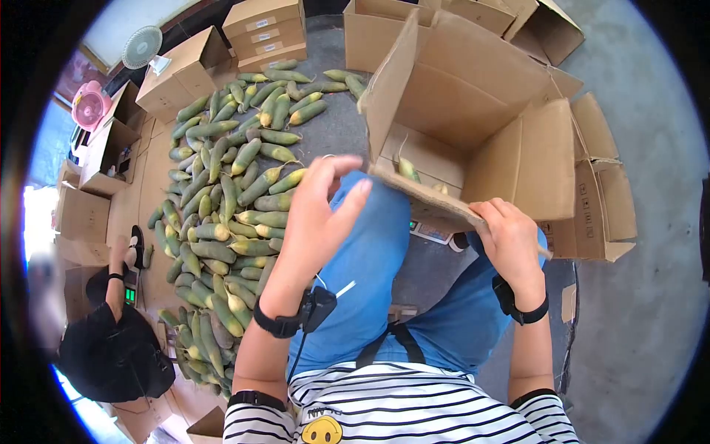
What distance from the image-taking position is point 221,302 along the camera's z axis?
599 millimetres

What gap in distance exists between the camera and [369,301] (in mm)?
351

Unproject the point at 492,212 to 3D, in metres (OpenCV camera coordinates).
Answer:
(0.149, -0.022, 0.252)

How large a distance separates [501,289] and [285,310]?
295mm

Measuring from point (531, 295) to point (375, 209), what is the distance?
25.1 cm

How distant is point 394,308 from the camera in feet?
2.539

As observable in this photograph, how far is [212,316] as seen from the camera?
1.948ft

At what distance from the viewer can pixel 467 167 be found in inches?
26.66

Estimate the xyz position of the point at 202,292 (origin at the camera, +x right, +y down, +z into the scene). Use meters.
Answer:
(-0.646, 0.236, 0.671)

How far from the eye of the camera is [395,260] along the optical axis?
36.0 cm

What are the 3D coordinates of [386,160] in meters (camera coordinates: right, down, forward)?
(0.049, -0.223, 0.699)

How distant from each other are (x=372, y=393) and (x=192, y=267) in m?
0.722

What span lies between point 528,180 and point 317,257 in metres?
0.441

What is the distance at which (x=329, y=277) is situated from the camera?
0.356 metres

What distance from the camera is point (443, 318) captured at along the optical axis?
417 millimetres

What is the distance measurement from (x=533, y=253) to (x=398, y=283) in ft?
1.960

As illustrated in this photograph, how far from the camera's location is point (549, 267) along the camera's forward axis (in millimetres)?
822

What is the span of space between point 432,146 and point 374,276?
534mm
